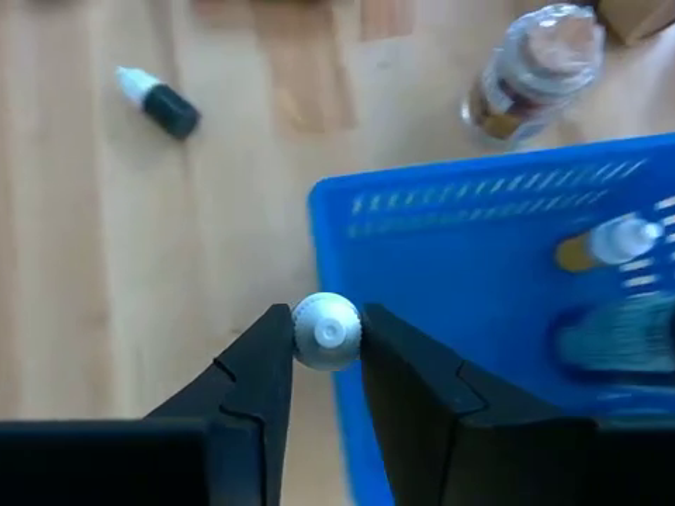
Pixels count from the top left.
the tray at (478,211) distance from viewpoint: 8 inches
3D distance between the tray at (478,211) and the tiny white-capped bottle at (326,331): 5 inches
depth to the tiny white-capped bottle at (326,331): 4 inches
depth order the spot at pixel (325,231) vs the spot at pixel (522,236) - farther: the spot at pixel (522,236)
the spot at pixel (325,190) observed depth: 7 inches
